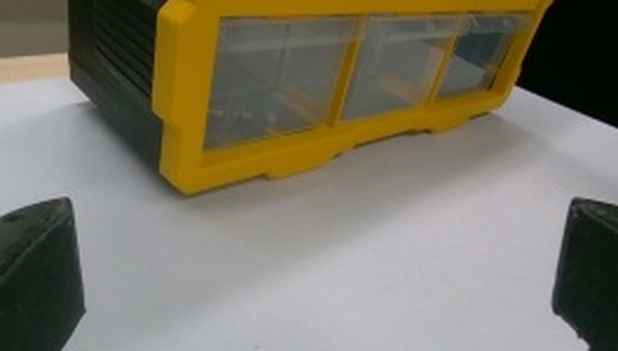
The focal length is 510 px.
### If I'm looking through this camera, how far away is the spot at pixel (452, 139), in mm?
~468 mm

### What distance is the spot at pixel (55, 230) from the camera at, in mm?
~71 mm

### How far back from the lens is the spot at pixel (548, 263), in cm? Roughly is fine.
~33 cm

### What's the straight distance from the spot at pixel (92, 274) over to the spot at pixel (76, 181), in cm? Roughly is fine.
~8 cm

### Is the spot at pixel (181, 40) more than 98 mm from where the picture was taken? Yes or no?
yes

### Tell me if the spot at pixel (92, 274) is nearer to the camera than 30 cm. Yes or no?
yes

